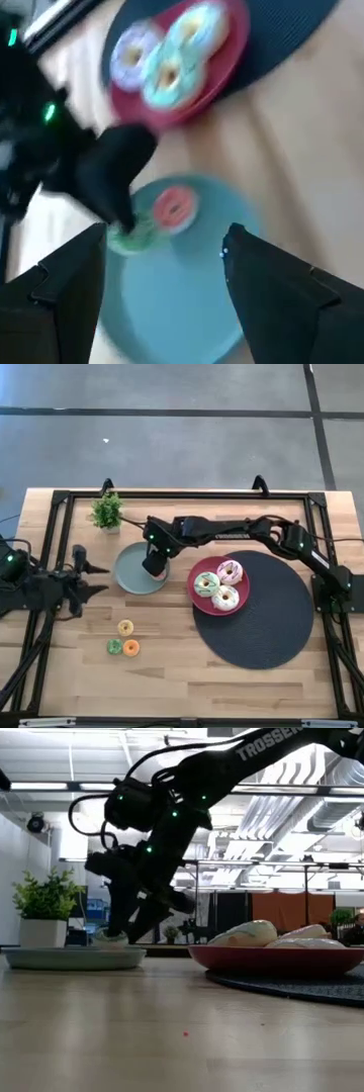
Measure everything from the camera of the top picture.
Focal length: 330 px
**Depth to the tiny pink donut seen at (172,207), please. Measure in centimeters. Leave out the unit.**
33.3

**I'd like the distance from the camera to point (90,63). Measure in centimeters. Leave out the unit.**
58.8

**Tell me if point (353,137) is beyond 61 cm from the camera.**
no

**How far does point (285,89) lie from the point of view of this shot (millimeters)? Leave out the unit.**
347

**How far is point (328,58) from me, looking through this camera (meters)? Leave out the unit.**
0.337

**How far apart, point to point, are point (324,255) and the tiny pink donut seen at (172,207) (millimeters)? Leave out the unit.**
140

